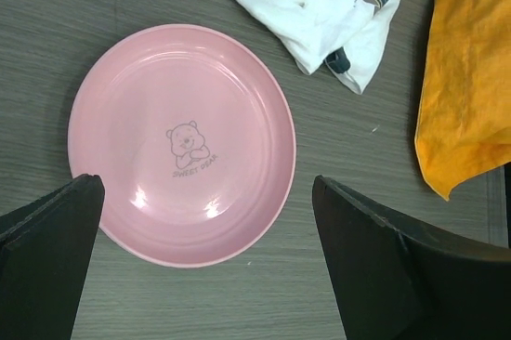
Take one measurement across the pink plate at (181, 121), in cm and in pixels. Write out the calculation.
Actual span: about 19.5 cm
Opposite edges: (126, 38), (240, 251)
Apparent span = sqrt((240 - 126)^2 + (251 - 38)^2) = 242 px
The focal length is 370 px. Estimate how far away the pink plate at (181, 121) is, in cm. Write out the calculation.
Depth = focal length * actual span / apparent span = 370 * 19.5 / 242 = 29.8 cm
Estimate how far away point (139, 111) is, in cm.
30.2
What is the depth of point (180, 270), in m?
0.308
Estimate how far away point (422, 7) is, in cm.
49.9
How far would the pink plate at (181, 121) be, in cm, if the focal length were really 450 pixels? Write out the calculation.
Depth = focal length * actual span / apparent span = 450 * 19.5 / 242 = 36.3 cm
